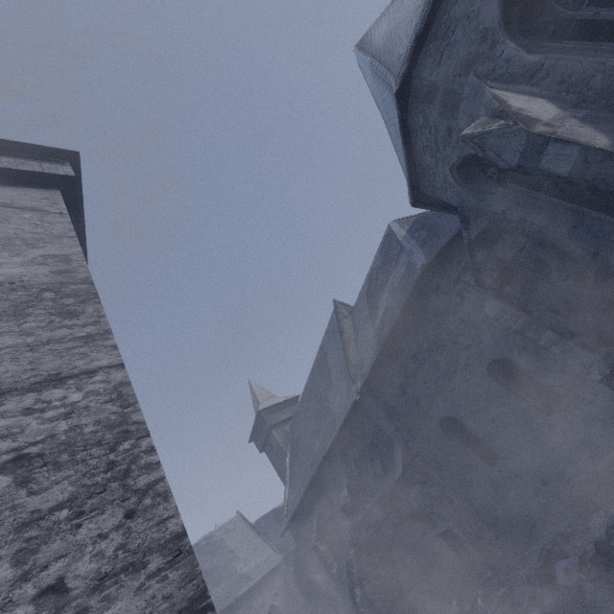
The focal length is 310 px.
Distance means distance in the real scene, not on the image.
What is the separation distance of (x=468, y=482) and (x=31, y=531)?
12007 mm

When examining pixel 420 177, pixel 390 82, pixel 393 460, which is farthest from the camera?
pixel 393 460

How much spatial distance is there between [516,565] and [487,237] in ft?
28.6

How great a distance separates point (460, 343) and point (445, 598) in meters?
9.90

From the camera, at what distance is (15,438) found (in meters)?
3.20

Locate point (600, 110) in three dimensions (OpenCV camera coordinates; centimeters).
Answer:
(370, -248, 388)

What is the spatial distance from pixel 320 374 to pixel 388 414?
749 cm

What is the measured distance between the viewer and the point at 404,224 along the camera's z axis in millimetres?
14094

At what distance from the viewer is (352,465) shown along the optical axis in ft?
47.6

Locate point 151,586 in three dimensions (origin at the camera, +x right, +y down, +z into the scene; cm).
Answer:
(-131, 235, 258)

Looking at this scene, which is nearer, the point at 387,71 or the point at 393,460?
the point at 387,71

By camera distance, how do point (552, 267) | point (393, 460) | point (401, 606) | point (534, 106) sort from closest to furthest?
point (534, 106), point (552, 267), point (401, 606), point (393, 460)

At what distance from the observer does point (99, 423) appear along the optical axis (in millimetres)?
3564

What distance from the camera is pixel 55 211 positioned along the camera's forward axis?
733 centimetres

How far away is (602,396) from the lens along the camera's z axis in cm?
762

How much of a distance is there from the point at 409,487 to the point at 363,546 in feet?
7.85

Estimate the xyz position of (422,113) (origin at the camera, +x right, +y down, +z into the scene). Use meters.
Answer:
(2.18, -3.65, 5.80)

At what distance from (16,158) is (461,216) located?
1166 centimetres

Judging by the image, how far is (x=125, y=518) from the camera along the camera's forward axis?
2.91 m

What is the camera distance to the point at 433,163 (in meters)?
6.60

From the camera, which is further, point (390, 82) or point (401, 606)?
point (401, 606)

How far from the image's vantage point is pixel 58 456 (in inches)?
125

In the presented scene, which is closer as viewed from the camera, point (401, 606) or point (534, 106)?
point (534, 106)
